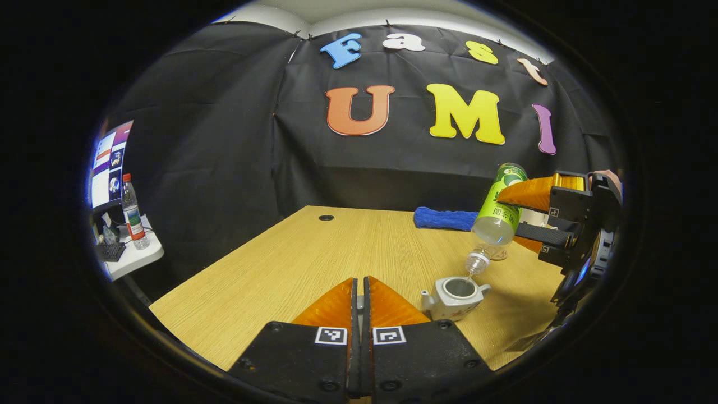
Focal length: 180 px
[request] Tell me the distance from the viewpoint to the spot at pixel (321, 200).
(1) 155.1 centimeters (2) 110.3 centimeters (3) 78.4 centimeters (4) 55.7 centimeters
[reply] 3
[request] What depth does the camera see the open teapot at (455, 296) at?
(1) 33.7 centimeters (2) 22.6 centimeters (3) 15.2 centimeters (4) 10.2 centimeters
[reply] 3
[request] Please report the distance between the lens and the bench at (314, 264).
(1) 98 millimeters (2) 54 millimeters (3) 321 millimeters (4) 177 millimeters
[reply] 3
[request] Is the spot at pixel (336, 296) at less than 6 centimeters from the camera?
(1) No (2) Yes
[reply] 1
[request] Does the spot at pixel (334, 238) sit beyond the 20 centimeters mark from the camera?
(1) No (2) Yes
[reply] 2
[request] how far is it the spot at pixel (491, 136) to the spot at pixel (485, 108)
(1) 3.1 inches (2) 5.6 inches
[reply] 2
